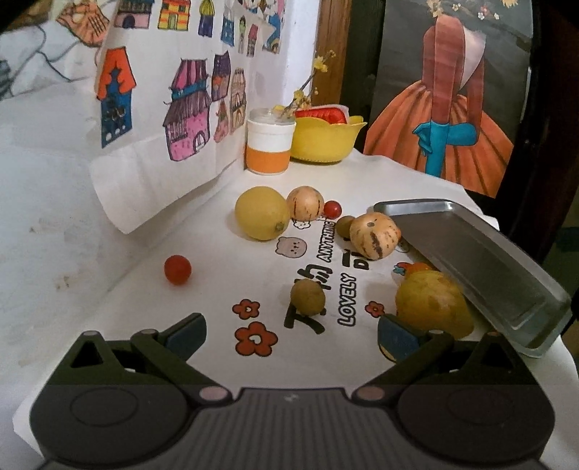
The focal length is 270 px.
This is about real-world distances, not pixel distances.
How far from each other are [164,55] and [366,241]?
0.871 feet

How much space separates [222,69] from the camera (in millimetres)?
264

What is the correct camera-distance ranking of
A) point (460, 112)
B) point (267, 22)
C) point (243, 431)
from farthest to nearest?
point (460, 112) > point (267, 22) > point (243, 431)

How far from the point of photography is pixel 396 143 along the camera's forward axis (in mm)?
829

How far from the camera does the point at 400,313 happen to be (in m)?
0.193

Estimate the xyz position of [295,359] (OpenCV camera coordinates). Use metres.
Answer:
(0.002, 0.075, 0.174)

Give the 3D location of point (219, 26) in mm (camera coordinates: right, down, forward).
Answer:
(-83, -261, 222)

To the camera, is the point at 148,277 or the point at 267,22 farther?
the point at 267,22

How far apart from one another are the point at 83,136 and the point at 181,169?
0.130m

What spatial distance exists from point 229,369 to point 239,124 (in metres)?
0.359

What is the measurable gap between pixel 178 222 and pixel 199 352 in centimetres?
17.4

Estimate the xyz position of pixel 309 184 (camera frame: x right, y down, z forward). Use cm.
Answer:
(3.0, -11.1, 44.2)

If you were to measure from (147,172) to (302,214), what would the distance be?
18.3 centimetres

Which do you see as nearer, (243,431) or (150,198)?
(243,431)

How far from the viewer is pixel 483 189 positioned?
84.1 cm

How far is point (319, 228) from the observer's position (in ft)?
1.062

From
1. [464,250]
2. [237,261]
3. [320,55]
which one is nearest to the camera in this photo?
[237,261]

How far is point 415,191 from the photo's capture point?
48.7 cm

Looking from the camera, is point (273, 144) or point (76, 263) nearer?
point (76, 263)

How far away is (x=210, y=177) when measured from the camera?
1.051ft

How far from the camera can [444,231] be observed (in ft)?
1.150

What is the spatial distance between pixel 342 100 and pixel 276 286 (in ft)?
2.568

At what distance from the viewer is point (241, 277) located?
237 millimetres
